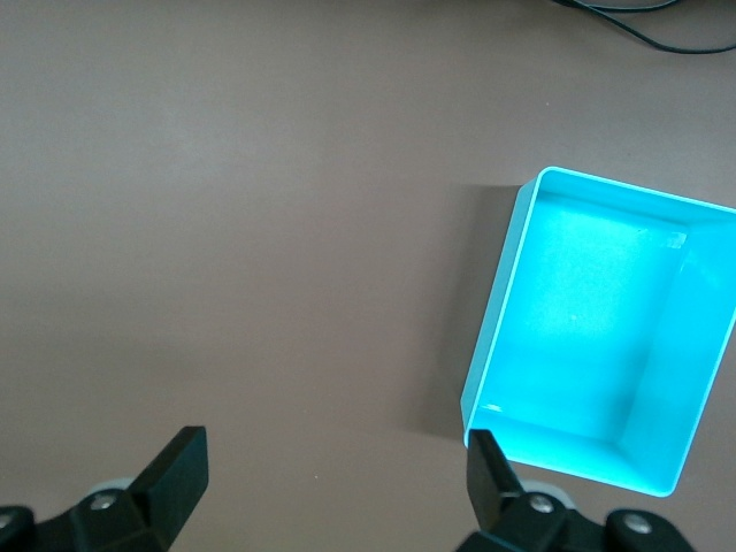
(1) Depth to point (261, 311), please. In millimetres, please.
Solution: Around 590 mm
(2) What is the distance between the camera and point (446, 78), in millimetres?
Solution: Around 547 mm
(3) Let me know the depth of point (178, 213). In millimetres, please.
Solution: Around 581 mm
(4) Along the viewing direction, how far away is point (337, 346), in millimetres?
Solution: Around 591 mm
(5) Between point (470, 466) and point (589, 320), how much farther out is the latter, in millimetres?
Solution: Around 428 mm
